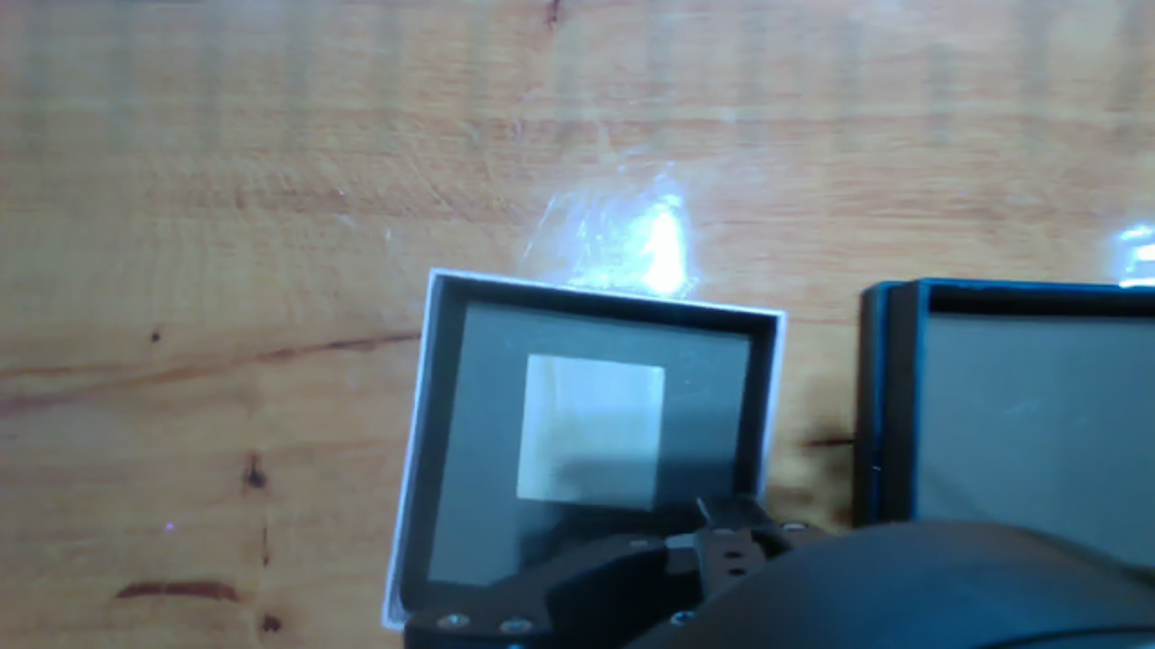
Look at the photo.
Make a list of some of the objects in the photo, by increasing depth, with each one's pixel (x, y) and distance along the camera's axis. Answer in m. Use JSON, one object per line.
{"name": "black box", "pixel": [1024, 404], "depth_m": 0.389}
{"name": "white square paper", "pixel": [591, 431], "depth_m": 0.393}

